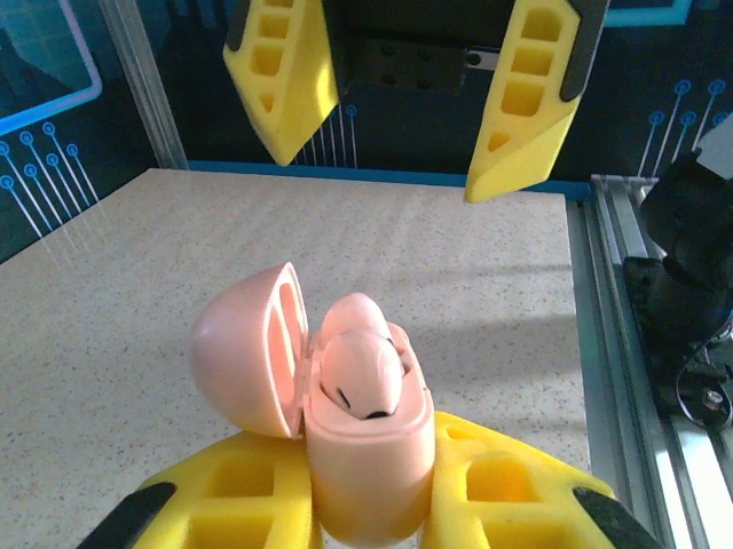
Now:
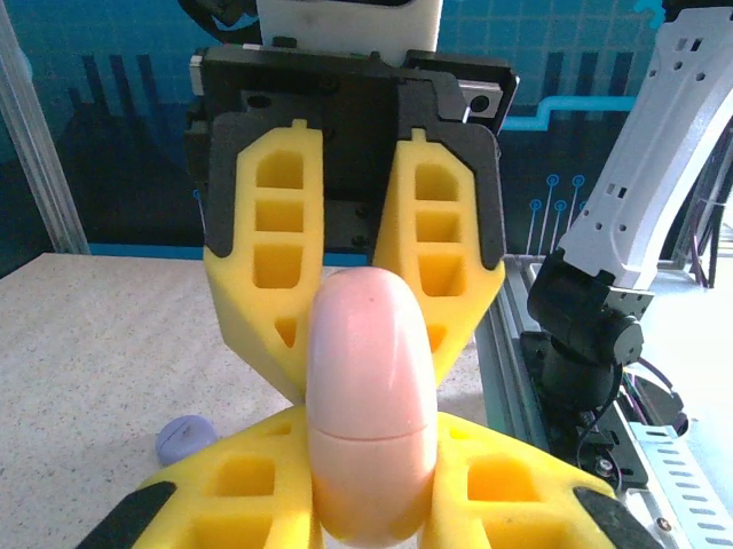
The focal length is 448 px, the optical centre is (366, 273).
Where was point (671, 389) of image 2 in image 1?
out of view
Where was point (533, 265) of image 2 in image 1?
[644, 188]
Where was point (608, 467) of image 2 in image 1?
[718, 399]
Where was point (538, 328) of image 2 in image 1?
[645, 254]
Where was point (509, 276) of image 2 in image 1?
[614, 198]
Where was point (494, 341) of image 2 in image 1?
[591, 265]
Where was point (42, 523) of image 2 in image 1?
[160, 393]
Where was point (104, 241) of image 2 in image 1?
[202, 158]
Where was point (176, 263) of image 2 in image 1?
[267, 179]
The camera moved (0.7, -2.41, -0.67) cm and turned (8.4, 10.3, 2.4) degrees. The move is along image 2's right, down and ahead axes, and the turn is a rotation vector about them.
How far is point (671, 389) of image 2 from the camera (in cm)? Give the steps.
Match in image 1: out of view, so can't triangulate
Estimated depth ≈ 43.4 cm
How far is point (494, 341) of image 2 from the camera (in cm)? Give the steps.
Match in image 1: (591, 265)
Lens distortion: small
Without the rotation = (591, 265) rotated by (-8.4, -10.3, -2.4) degrees = (499, 322)
Disparity in y = 322 − 341 = -19 px
Pixels from centre = 322 − 273 = 49 px
Depth = (focal length × move down − pixels from centre × move ahead) ÷ disparity = (448 × (-2.41) − 49 × (-0.67)) ÷ (-19) = (-1079.68 − (-32.83)) ÷ (-19) = -1046.85 ÷ (-19) = 55.1 cm
